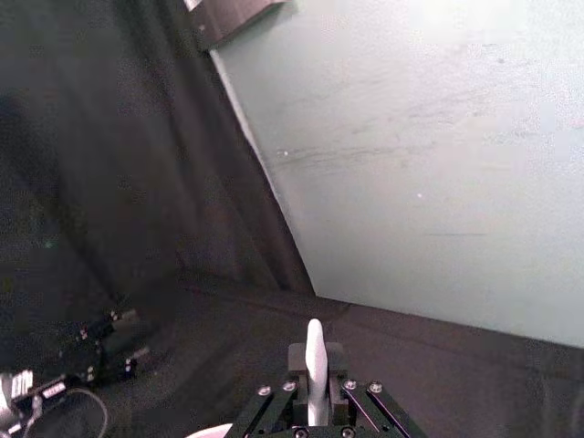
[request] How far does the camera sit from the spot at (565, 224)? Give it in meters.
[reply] ~0.589 meters
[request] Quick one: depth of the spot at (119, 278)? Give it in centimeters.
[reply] ~90.4 centimeters
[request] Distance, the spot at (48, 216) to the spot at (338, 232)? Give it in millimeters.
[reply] ~681 millimeters
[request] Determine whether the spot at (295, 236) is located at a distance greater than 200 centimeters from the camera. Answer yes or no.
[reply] no
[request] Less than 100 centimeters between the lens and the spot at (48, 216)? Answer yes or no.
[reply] yes
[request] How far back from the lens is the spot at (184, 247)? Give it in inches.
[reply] ~38.6 inches
